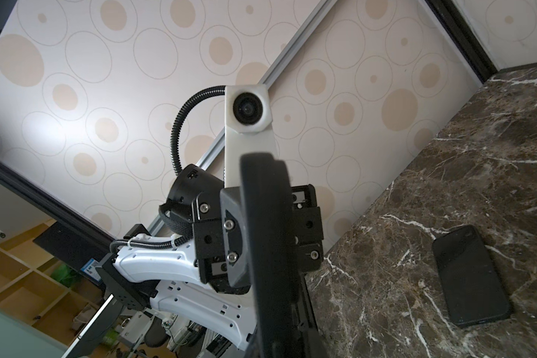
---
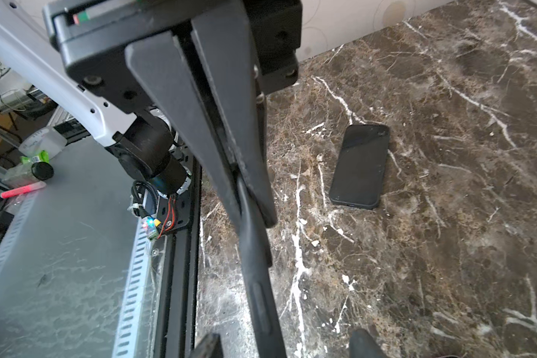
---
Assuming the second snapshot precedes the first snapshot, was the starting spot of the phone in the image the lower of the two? no
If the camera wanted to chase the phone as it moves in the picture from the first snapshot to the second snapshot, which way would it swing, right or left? left
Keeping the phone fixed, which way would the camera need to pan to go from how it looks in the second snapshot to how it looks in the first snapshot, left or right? left
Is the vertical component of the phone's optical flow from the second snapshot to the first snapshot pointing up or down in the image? down
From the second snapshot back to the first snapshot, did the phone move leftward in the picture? no
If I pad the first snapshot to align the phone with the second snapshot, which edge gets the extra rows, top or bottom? bottom
